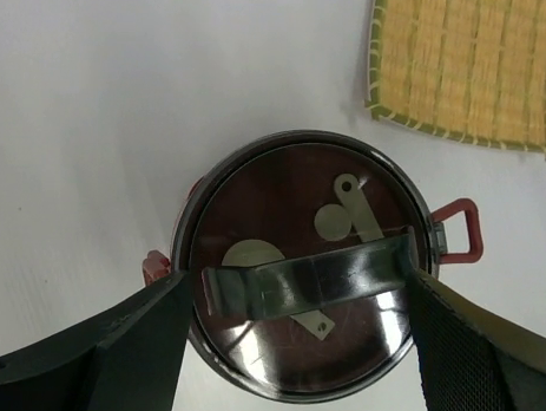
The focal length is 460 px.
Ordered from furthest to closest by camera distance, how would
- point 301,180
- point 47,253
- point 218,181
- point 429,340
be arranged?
point 47,253 → point 301,180 → point 218,181 → point 429,340

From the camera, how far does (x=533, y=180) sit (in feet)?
1.58

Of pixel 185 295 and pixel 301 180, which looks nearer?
pixel 185 295

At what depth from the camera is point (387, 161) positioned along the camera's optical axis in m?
0.25

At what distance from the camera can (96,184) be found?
38.5cm

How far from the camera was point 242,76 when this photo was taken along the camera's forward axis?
1.357 feet

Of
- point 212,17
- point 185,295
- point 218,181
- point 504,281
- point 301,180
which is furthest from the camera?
point 504,281

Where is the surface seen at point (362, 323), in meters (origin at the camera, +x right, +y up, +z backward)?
(0.051, -0.067, -0.258)

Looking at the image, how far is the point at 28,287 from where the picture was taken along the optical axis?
0.37m

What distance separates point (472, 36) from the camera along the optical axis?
462 mm

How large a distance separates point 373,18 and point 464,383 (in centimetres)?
40.3

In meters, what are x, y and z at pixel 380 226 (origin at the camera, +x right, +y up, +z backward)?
(0.062, -0.012, -0.262)

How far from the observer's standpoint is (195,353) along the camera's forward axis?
1.310 ft

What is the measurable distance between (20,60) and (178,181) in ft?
0.51

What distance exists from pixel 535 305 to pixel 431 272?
309mm

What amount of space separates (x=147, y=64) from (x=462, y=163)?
0.32 meters

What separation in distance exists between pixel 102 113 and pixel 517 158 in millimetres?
410

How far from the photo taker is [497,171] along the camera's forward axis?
18.51 inches

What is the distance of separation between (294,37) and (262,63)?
40 mm

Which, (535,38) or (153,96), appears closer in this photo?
(153,96)

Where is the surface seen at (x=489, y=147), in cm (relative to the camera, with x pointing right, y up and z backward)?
(22.4, 6.0, -46.7)

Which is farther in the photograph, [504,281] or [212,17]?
[504,281]

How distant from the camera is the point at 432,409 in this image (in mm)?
118
